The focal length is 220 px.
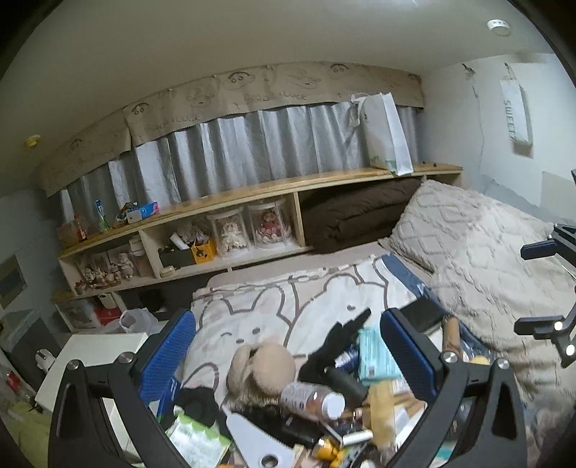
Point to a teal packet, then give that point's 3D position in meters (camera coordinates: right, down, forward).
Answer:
[376,360], at (0.185, 0.231, 0.377)

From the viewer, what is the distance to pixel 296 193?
2.850 feet

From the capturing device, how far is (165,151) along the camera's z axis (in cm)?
98.7

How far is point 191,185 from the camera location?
1.064 metres

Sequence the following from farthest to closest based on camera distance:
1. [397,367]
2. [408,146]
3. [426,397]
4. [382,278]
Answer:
[408,146], [382,278], [397,367], [426,397]

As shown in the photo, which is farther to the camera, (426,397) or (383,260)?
(383,260)

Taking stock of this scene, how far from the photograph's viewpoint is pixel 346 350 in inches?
17.21

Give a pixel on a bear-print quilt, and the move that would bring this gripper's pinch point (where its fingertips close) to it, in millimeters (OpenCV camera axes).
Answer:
(281,310), offset (-12, 154, 507)

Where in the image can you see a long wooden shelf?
[252, 202]

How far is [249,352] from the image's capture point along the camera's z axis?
41.4cm

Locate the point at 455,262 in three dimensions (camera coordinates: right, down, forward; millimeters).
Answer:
(505, 48, 514)

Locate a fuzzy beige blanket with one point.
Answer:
(486, 259)

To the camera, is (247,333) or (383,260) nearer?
(247,333)

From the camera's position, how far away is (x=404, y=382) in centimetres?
30.4

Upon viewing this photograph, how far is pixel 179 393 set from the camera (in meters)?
0.353

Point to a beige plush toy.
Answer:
[261,371]

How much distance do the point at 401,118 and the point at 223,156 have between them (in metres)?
1.116

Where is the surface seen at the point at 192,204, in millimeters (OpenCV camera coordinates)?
(-405, -182, 888)

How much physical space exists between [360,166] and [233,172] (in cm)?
69.5

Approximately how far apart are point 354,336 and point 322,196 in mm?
737

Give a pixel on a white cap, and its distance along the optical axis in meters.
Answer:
[333,406], 0.284 meters

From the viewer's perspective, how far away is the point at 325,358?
0.385 m

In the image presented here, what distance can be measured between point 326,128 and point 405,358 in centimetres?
121.8
